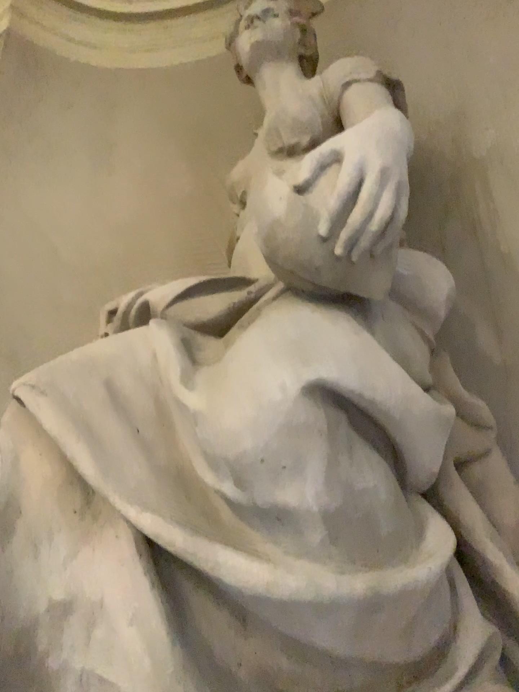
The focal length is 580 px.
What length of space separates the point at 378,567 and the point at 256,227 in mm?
789

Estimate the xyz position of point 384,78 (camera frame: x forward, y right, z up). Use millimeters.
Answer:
(2117, 450, 969)

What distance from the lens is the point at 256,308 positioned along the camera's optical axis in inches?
56.3

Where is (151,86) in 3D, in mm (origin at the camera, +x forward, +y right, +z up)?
(3646, -686, 1618)

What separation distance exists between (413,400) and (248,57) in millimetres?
1841

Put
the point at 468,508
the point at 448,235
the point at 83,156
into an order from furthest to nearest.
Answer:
the point at 83,156 → the point at 448,235 → the point at 468,508

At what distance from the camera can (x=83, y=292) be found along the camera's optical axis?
302cm

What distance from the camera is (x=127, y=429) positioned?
1301 mm

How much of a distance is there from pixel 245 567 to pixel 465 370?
132 cm

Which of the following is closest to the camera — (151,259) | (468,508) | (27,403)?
(27,403)

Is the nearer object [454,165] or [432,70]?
[454,165]

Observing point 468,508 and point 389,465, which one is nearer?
point 389,465

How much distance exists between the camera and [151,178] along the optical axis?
3.33 meters

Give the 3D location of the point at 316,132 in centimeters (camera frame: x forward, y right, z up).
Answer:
(204, 20, 74)

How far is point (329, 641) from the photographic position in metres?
1.15

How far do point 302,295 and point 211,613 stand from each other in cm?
74

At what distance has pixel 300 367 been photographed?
113cm

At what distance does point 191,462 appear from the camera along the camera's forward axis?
1.29 m

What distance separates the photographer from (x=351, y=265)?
4.16 ft

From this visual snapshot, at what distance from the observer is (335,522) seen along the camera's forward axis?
3.72 feet

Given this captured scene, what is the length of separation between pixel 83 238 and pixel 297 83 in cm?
148

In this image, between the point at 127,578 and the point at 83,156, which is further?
the point at 83,156

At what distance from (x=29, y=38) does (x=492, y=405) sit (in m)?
3.36
